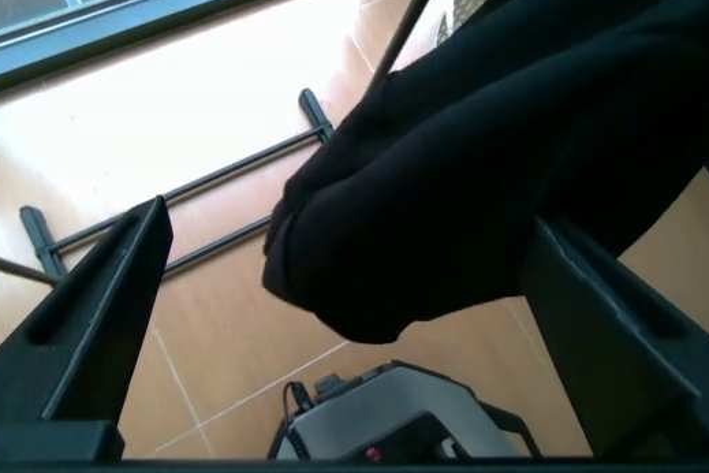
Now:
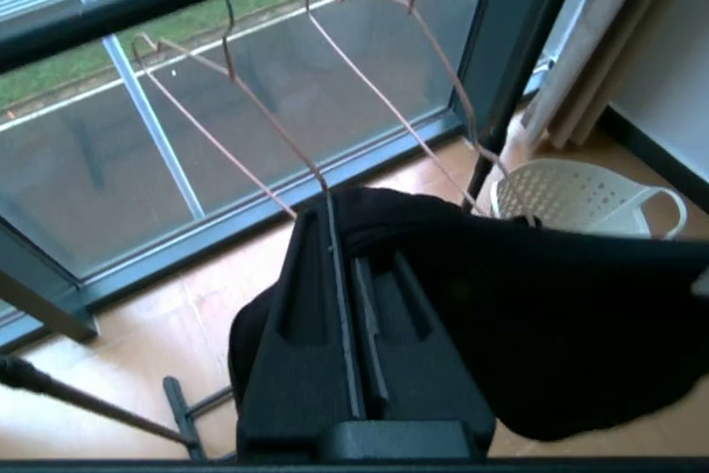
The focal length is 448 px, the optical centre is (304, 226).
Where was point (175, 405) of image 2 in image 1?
[37, 239]
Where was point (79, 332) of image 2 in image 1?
out of view
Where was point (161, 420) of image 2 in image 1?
[18, 257]
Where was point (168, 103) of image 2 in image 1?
out of view
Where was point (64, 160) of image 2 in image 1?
out of view
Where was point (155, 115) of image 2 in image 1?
out of view
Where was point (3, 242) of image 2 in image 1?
out of view
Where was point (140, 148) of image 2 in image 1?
out of view
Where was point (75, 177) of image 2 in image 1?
out of view
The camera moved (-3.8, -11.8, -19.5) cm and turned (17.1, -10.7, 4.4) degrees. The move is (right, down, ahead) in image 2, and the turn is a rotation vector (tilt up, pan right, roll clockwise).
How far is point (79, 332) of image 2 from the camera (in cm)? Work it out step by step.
In image 1: out of view, so can't triangulate
Depth by eye ≈ 130.8 cm
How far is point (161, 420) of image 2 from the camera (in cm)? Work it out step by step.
In image 1: (18, 257)
Lens distortion: small
Corrected for the turn = (18, 257) rotated by (-17.1, 10.7, -4.4) degrees = (117, 408)
Parallax in x = 117 - 161 = -44 px
Pixels from centre = 117 - 304 = -187 px
Depth = (focal length × move right - pixels from centre × move ahead) / parallax = (448 × (-3.8) - (-187) × (-19.5)) / (-44) = (-1702.4 - 3646.5) / (-44) = -5348.9 / (-44) = 121.6 cm
